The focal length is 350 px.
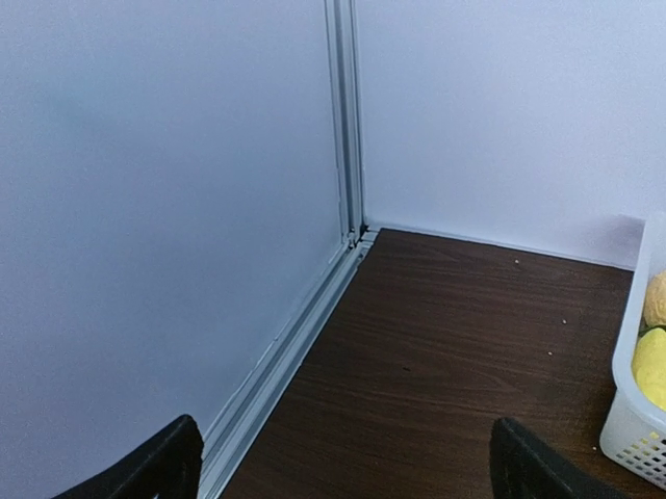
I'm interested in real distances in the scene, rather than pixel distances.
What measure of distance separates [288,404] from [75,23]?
1.018 ft

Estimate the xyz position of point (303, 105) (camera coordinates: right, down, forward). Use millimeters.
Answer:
(-43, -176, 370)

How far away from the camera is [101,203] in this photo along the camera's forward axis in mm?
166

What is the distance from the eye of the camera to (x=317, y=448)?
24.5cm

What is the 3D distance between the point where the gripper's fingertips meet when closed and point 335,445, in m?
0.18

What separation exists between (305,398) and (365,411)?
0.174 ft

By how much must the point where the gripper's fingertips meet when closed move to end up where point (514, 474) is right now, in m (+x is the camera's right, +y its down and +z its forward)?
(0.046, 0.005, -0.018)

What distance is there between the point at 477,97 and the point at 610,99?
0.18m

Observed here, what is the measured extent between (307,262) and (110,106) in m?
0.32

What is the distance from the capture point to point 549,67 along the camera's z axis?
33.6cm

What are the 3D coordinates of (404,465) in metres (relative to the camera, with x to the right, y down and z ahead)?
(0.047, 0.153, 0.229)

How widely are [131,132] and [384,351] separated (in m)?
0.28

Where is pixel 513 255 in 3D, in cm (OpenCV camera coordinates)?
(23.4, -0.7, 43.9)

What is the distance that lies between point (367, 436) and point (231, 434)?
0.11 meters

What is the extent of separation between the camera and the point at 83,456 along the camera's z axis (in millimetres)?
158

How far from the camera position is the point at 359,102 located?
1.508 feet

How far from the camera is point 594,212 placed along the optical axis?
403 mm

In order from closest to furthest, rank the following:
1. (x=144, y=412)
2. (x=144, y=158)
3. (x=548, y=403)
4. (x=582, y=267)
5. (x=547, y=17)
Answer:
1. (x=144, y=158)
2. (x=144, y=412)
3. (x=548, y=403)
4. (x=547, y=17)
5. (x=582, y=267)

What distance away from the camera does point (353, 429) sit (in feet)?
0.84

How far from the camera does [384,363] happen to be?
1.026 feet

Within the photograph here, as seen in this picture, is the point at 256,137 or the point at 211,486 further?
the point at 256,137

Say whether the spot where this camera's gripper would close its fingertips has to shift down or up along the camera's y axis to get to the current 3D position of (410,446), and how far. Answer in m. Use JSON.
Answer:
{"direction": "down", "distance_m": 0.090}

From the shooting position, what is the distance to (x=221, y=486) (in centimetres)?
21.6

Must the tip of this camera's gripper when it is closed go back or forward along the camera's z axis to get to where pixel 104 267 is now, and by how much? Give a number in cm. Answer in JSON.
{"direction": "forward", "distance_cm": 8.2}

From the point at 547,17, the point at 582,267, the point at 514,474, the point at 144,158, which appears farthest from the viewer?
the point at 582,267

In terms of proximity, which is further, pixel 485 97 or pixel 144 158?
pixel 485 97
